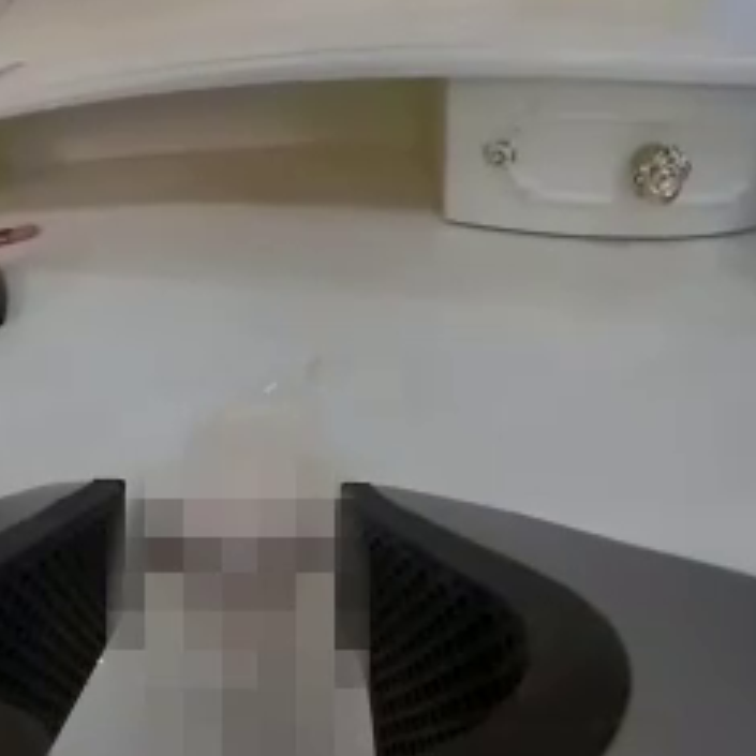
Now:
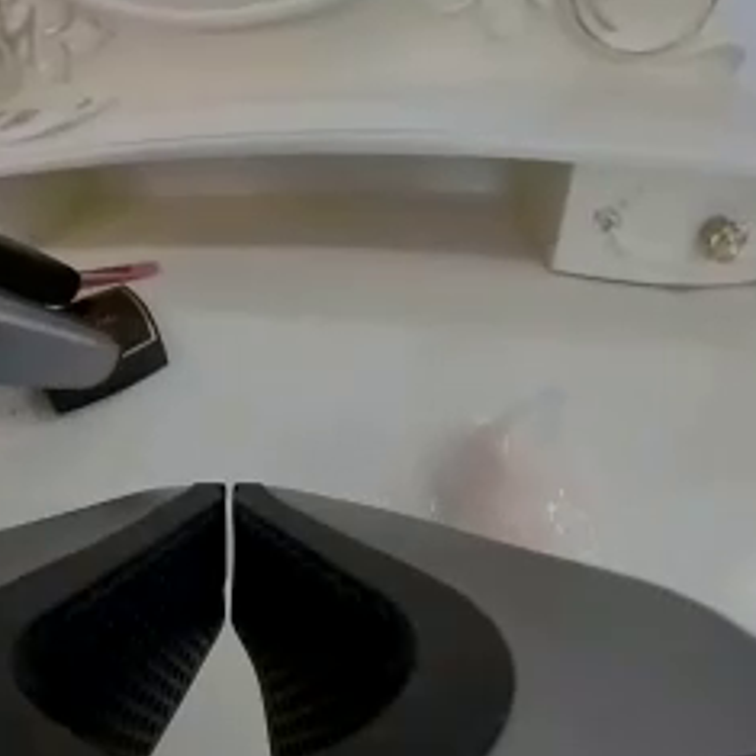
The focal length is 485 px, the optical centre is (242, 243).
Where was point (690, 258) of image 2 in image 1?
[617, 200]
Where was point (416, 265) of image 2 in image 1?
[291, 217]
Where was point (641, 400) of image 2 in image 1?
[519, 379]
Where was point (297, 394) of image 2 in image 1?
[107, 354]
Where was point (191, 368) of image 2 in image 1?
[36, 331]
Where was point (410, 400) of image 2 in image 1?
[220, 365]
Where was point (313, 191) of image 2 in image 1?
[217, 147]
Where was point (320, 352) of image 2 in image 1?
[149, 311]
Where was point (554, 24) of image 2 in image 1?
out of view
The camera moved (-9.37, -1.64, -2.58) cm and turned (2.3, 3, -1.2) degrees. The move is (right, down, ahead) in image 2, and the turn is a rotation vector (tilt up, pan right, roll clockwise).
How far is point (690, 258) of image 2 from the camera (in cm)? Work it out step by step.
Same point in image 1: (617, 200)
Lens distortion: too large to triangulate
Depth ≈ 21.4 cm
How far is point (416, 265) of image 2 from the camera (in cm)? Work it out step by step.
Same point in image 1: (291, 217)
Lens distortion: small
Without the rotation = (291, 217) rotated by (-2.3, -3, 1.2) degrees = (266, 237)
Parallax in x = 266 - 416 = -150 px
Pixels from centre = 266 - 242 = 24 px
Depth = (focal length * move right - pixels from centre * move ahead) / parallax = (485 * (-9.37) - 24 * (-2.58)) / (-150) = (-4544.45 - (-61.92)) / (-150) = -4482.53 / (-150) = 29.9 cm
